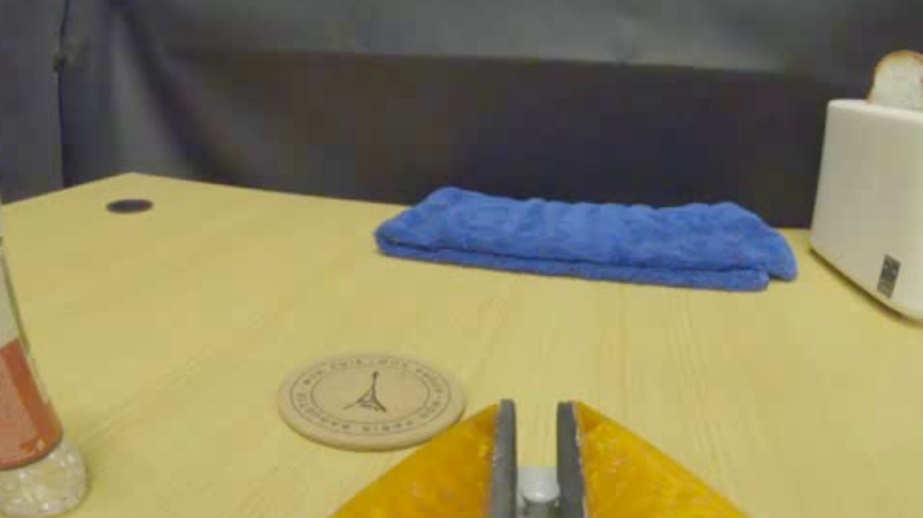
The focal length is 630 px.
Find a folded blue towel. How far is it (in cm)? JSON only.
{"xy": [588, 238], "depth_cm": 56.7}
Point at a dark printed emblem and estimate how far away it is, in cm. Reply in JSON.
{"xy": [371, 400], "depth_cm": 28.8}
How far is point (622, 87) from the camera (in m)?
0.67
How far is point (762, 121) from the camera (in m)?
0.64
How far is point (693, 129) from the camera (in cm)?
66.7
